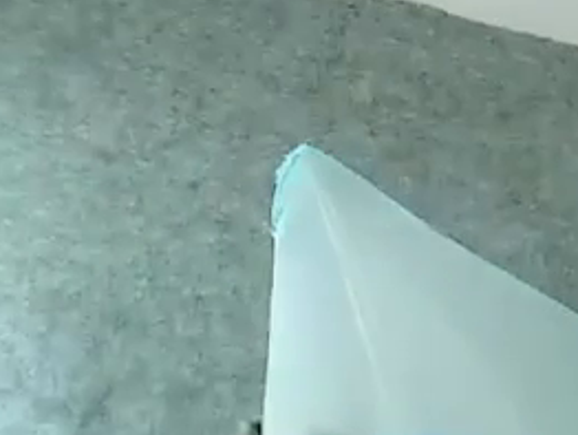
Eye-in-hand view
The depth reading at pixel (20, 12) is 41.8 cm.
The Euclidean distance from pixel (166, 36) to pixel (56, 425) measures 16.5 cm.
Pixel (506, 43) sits 39.6 cm from the camera.
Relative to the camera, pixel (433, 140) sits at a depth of 37.0 cm.
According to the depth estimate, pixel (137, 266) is 34.8 cm from the camera.
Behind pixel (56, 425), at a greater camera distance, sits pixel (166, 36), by 9.1 cm.
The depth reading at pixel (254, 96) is 38.7 cm.
